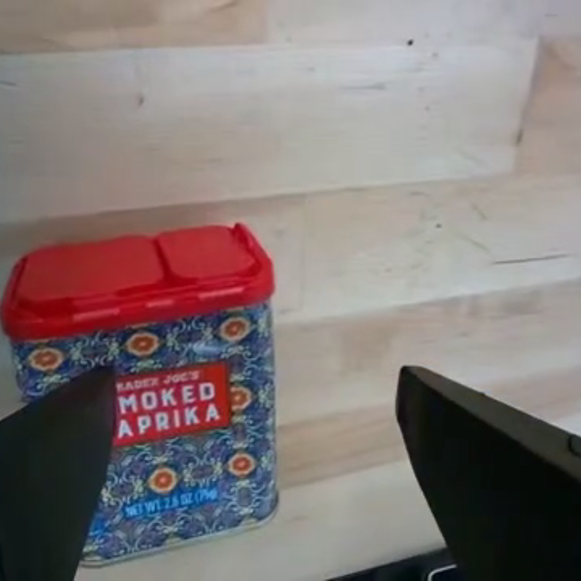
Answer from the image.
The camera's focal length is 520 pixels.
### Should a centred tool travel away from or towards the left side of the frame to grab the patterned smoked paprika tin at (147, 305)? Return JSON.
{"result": "towards"}

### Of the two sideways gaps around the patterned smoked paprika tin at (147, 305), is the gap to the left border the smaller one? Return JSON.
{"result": "yes"}

